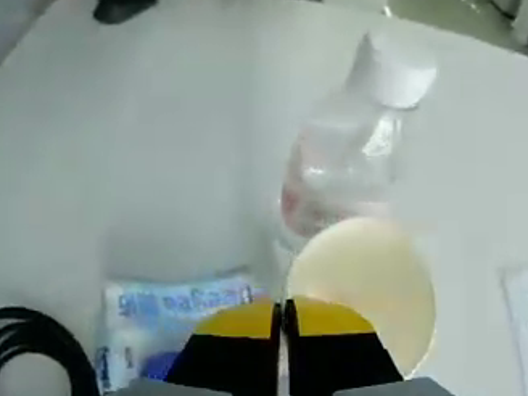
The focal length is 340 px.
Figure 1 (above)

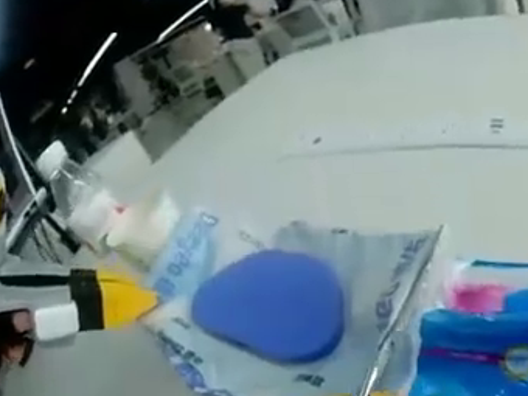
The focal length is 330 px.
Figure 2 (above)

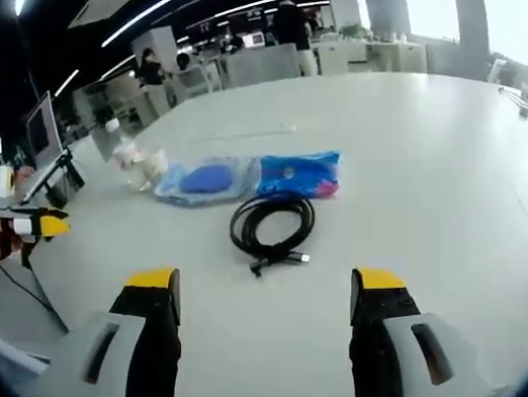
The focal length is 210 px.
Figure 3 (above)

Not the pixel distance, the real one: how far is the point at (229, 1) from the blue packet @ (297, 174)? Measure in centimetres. 530.8
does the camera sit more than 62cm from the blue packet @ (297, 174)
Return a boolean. False
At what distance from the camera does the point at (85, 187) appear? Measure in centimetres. 57.7
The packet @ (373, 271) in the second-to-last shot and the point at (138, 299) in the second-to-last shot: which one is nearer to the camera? packet @ (373, 271) in the second-to-last shot
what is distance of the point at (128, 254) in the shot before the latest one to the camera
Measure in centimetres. 24.5
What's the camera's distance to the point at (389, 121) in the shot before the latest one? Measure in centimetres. 33.1
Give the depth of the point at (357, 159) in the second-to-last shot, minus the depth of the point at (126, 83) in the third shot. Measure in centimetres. -339.9
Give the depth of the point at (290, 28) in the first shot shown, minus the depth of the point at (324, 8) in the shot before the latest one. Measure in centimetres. -219.2
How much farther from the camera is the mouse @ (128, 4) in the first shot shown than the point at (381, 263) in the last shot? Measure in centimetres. 17.9
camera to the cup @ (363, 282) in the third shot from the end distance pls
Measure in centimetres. 13.4
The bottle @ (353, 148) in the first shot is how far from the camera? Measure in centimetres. 14.0
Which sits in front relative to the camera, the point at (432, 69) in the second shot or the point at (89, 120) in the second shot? point at (432, 69) in the second shot
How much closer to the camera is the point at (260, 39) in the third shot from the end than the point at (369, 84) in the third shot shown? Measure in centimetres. 26.3
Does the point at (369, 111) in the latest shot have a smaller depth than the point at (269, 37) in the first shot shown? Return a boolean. False
